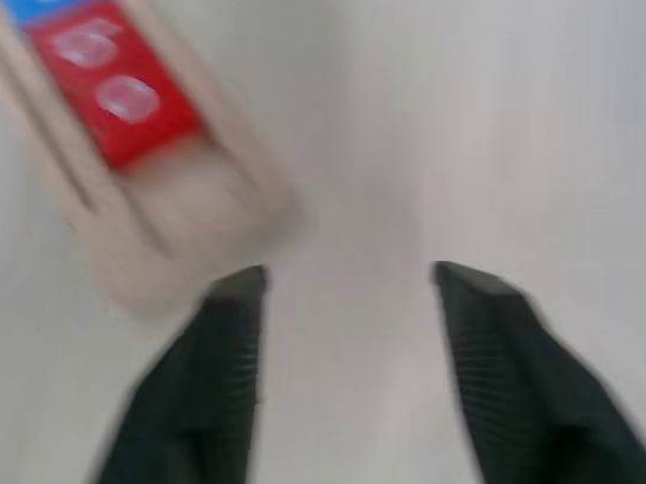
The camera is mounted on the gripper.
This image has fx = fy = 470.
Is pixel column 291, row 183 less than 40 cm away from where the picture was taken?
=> yep
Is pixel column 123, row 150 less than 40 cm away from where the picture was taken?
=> yep
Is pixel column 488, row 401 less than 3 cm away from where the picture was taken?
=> nope
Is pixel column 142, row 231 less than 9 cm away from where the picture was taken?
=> nope
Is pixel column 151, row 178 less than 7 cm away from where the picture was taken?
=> nope
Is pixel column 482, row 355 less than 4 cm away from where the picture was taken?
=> nope
